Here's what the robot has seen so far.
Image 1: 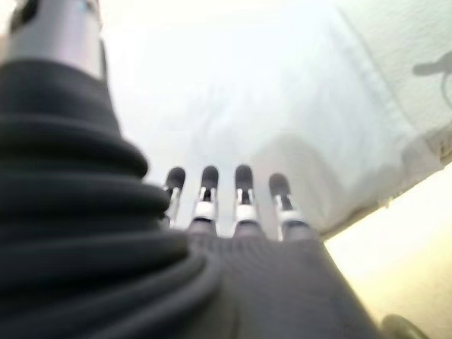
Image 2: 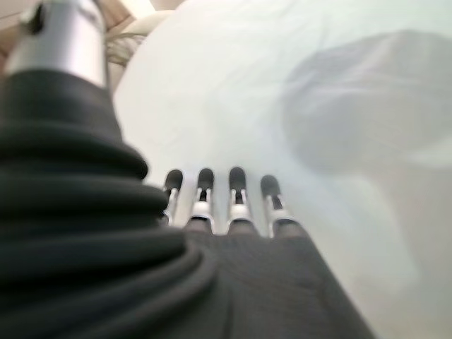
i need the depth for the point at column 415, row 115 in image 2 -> 0.140 metres
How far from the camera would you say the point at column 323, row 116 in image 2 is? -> 0.159 metres
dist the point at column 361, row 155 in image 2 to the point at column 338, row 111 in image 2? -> 0.034 metres
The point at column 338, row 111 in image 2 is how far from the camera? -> 0.157 metres
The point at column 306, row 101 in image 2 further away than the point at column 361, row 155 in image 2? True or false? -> true
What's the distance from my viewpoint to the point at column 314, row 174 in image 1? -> 0.310 metres
